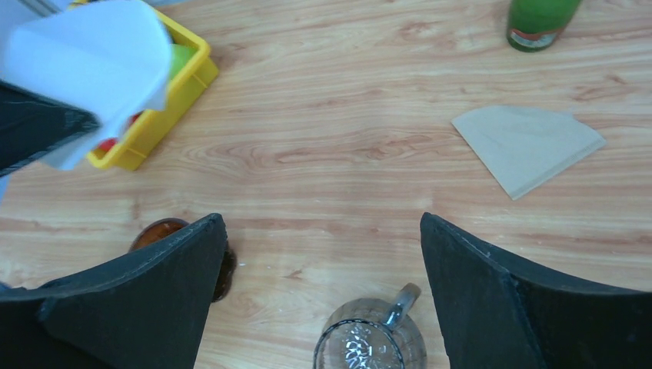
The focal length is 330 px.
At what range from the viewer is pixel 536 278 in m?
0.08

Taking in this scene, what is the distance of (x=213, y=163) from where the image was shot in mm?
494

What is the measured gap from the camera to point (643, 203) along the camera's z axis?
32.7 centimetres

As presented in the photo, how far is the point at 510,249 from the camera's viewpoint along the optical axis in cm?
34.7

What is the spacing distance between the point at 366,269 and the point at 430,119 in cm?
20.4

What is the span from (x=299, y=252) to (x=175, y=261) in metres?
0.32

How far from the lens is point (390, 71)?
0.46 metres

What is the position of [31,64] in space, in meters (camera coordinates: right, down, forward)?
(-0.175, -0.071, 0.197)

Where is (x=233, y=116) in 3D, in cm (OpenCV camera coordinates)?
(-13.9, -10.3, 51.1)

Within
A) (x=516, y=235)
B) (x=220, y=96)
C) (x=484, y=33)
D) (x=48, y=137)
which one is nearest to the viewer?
(x=48, y=137)

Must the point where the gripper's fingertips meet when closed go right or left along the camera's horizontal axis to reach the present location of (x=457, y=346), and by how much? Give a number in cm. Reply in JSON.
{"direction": "right", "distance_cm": 5.0}

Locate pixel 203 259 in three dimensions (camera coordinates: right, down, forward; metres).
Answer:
(-0.045, 0.029, 0.123)

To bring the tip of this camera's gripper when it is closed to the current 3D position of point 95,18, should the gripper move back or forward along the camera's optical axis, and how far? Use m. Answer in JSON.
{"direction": "forward", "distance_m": 0.037}

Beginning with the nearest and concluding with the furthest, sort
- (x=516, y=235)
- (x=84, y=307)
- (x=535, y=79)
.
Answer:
(x=84, y=307) → (x=516, y=235) → (x=535, y=79)

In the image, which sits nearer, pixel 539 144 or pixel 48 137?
pixel 48 137

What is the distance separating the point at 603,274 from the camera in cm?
31.8

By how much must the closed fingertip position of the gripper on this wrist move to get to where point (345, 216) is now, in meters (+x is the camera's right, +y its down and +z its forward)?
(0.034, 0.024, 0.260)

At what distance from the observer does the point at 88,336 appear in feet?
0.21

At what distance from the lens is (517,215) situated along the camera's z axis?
1.166ft

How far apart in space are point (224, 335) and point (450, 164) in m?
0.34

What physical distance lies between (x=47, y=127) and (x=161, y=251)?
182 millimetres

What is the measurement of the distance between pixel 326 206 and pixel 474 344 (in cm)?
32.9

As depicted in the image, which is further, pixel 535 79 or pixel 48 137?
pixel 535 79

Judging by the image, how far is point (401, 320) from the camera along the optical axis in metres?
0.28

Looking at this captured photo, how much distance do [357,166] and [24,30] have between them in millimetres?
328

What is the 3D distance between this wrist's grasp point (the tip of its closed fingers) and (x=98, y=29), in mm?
168

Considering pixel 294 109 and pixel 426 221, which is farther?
pixel 294 109
